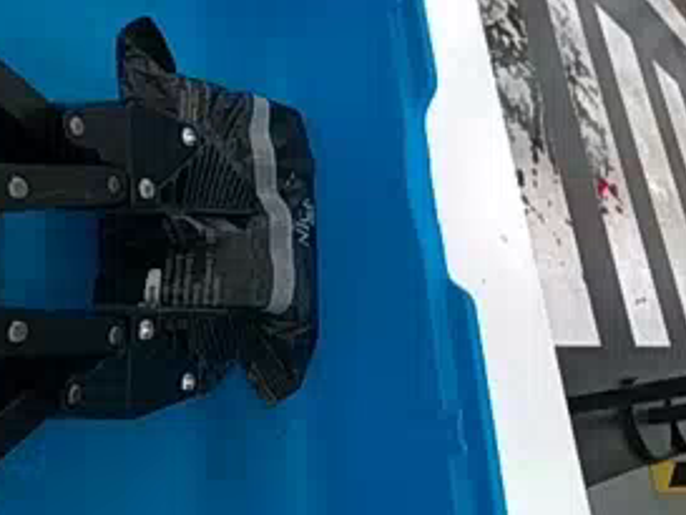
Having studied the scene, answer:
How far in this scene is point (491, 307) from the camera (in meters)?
0.30

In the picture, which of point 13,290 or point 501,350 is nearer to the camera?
point 13,290

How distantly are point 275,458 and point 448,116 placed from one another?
0.752ft

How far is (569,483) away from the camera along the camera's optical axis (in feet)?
0.96

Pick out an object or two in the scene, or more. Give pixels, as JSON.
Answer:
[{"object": "black package", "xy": [280, 214]}]

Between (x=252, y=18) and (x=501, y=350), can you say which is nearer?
(x=252, y=18)

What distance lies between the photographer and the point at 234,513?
18.2 centimetres

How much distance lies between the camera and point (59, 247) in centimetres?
17.6

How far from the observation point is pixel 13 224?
6.71 inches

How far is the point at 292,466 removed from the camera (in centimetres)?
19.5

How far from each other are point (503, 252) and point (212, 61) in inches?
7.58

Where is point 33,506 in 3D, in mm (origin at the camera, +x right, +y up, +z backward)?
(-79, -65, -154)

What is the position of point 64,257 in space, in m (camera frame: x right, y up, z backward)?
(-0.082, 0.000, -0.177)

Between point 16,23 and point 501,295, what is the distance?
24.9cm

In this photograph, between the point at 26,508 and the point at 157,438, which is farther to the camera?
the point at 157,438

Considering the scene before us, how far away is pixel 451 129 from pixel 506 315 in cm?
11.9

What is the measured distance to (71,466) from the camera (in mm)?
162

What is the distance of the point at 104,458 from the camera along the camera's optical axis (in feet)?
0.55
